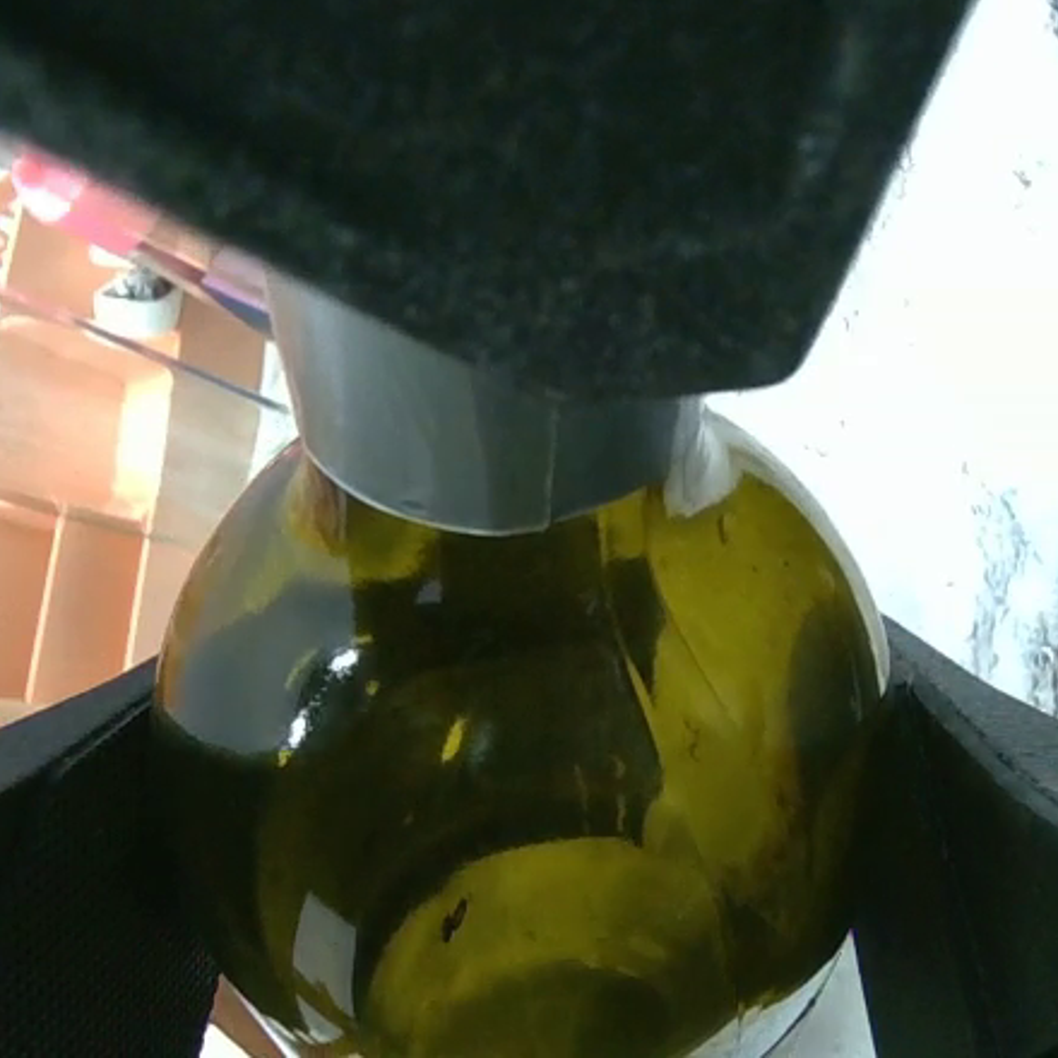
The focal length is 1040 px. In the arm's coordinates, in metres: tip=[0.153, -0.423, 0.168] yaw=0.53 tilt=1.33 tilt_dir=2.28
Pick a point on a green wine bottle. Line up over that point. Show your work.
Green wine bottle: at (515, 734)
Spot straight below the gripper: (907, 754)
Offset right in the picture ~ 0.038 m (as if seen from straight overhead; perspective puts the point's pixel left of the landing spot)
Offset up in the picture ~ -0.027 m
Picture right, in the arm's axes = (cos(yaw), sin(yaw)) = (cos(0.53), sin(0.53)) = (0.863, 0.506)
Picture up, in the arm's axes = (-sin(yaw), cos(yaw)) = (-0.506, 0.863)
Move = offset right * picture right + offset up * picture up = 0.038 * (0.863, 0.506) + (-0.027) * (-0.506, 0.863) = (0.046, -0.004) m
Target = tip + move = (0.153, -0.423) + (0.046, -0.004) = (0.199, -0.427) m
Length of the move = sqrt(0.046**2 + (-0.004)**2) = 0.046 m
Lined up to begin with (within 0.02 m)? 0.046 >= 0.02, so no
